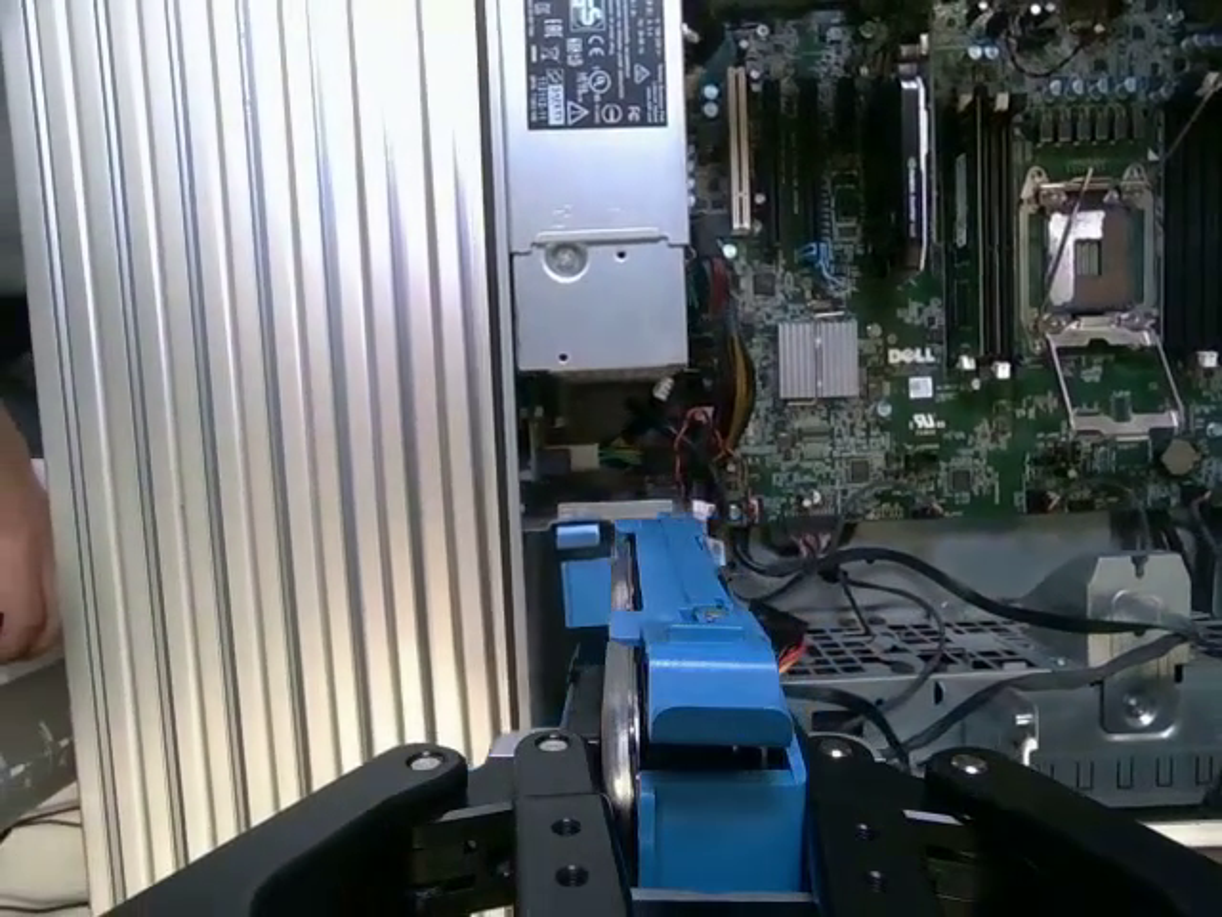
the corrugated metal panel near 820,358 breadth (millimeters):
43
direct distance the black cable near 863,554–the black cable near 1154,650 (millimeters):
148
